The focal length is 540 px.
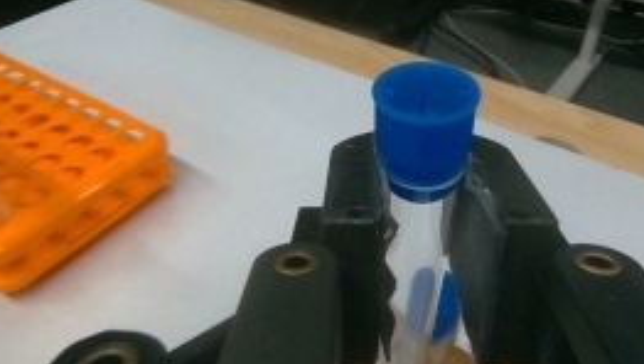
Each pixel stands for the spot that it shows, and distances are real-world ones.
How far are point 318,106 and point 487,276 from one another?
0.38 meters

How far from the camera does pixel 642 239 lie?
32.6cm

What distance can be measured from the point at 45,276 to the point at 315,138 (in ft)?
0.66

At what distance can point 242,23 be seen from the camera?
2.014ft

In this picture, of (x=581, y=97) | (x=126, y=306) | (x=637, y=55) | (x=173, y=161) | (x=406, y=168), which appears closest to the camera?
(x=406, y=168)

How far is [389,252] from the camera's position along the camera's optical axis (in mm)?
88

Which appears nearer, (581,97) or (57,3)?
(57,3)

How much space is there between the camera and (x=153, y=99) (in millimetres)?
469

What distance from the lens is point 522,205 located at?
0.07 m

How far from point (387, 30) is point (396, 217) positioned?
64.52 inches

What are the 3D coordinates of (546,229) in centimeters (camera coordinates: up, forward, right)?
(-0.7, 7.2, 3.1)

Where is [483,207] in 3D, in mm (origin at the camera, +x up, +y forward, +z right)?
(-4, 78, 24)

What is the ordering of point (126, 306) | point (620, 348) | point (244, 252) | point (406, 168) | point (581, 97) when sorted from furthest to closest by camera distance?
point (581, 97), point (244, 252), point (126, 306), point (406, 168), point (620, 348)

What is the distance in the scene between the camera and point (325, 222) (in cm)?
7.6

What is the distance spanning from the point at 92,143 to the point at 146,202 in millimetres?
54

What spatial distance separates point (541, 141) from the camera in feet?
1.43

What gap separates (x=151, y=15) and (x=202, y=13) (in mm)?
65

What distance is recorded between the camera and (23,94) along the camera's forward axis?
393 millimetres

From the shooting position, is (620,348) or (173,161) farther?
(173,161)

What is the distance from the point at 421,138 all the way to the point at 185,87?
1.444 feet

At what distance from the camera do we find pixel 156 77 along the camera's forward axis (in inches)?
19.56

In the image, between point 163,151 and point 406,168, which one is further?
point 163,151

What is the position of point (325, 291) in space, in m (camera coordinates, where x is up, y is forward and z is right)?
(-0.013, 0.066, 0.001)
